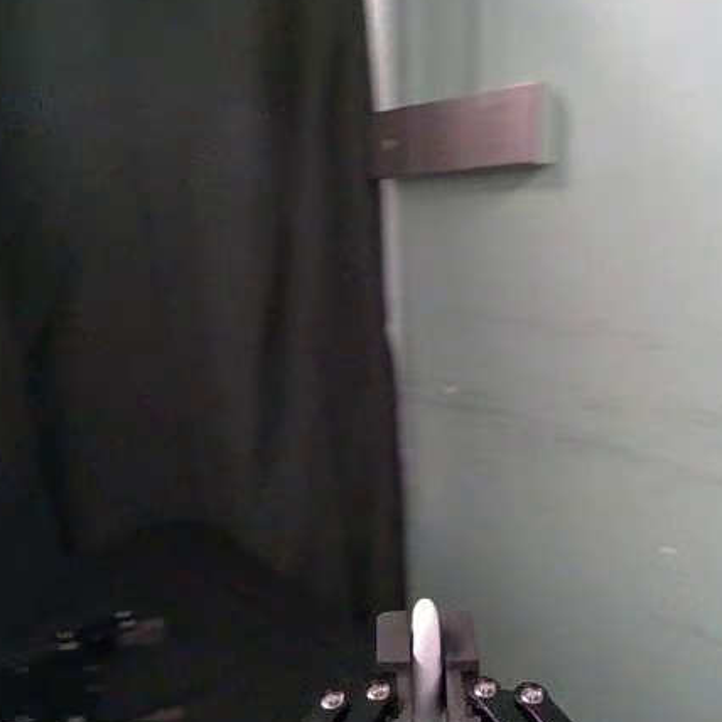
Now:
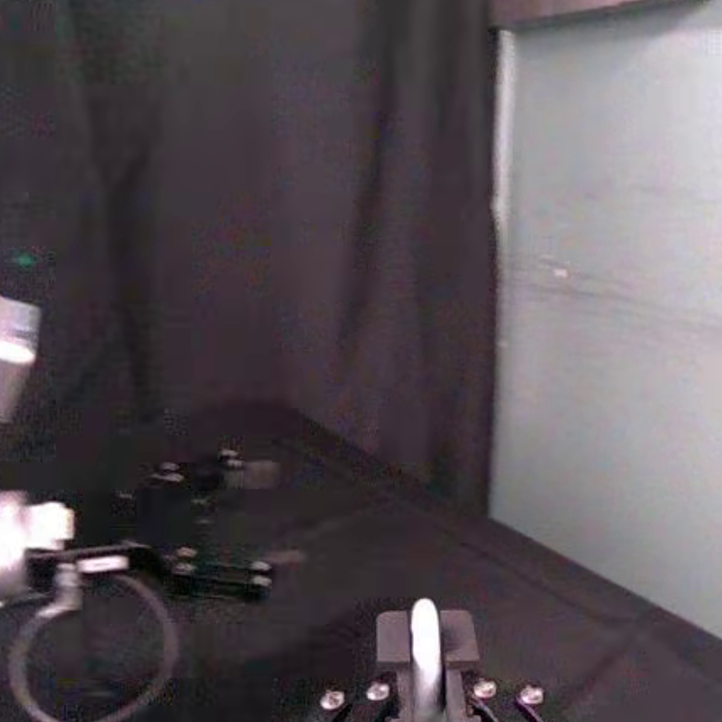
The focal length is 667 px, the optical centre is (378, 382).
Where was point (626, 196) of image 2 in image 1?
[498, 324]
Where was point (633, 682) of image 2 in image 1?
out of view
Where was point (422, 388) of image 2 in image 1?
[336, 497]
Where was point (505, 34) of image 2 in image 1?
[387, 183]
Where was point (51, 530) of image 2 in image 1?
out of view
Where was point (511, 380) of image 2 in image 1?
[418, 484]
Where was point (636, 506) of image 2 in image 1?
[534, 600]
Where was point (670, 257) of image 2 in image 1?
[538, 378]
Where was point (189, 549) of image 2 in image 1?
[79, 717]
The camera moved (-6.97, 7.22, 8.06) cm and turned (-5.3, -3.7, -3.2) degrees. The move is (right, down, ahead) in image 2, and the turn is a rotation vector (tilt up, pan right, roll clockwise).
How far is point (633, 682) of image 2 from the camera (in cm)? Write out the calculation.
Match in image 1: out of view, so can't triangulate
Depth ≈ 43.4 cm
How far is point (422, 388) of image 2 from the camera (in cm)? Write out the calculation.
Match in image 1: (336, 497)
Lens distortion: small
With the camera's turn undone = (336, 497) rotated by (5.3, 3.7, 3.2) degrees = (375, 433)
Shift in x = 375 - 422 = -47 px
Pixels from centre = 375 - 378 = -3 px
Depth = (focal length · move right - pixels from centre · move ahead) / shift = (667 · (-6.97) - (-3) · 8.06) / (-47) = (-4648.99 - (-24.18)) / (-47) = -4624.81 / (-47) = 98.4 cm
